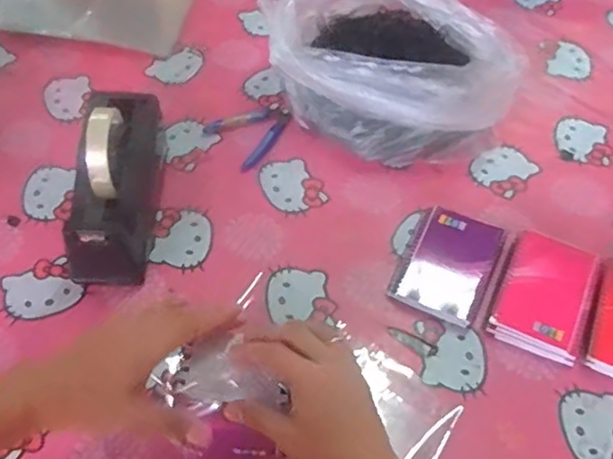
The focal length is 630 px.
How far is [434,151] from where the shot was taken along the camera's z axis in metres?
0.790

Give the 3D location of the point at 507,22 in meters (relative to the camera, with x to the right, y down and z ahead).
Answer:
(0.306, -0.312, 0.995)

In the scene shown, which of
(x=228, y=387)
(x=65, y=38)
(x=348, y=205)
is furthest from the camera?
(x=65, y=38)

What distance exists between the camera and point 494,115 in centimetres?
76.9

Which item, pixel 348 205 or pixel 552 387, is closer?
pixel 552 387

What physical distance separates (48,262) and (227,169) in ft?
0.776

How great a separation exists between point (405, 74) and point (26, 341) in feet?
1.628

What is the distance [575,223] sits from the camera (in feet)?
2.527

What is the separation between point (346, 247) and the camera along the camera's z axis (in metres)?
0.728

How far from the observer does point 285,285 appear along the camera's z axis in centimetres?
69.4

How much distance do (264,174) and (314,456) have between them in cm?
42.4

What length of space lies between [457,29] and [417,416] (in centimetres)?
50.2

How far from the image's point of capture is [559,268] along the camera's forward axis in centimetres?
68.9

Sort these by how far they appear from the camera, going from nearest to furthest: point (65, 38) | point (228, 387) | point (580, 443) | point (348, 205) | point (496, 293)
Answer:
point (228, 387) → point (580, 443) → point (496, 293) → point (348, 205) → point (65, 38)

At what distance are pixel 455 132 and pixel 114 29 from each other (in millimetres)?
581

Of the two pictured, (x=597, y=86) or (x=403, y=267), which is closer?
(x=403, y=267)

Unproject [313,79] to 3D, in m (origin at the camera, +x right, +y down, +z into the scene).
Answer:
(0.008, -0.173, 0.752)

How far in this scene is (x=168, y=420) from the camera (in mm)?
438

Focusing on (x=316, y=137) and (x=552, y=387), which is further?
(x=316, y=137)

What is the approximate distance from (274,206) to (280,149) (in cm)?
8.5

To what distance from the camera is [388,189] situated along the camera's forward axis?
0.775 metres

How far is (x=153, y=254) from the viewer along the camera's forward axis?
2.319 feet

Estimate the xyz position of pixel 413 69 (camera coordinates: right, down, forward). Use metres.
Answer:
(0.117, -0.174, 0.714)
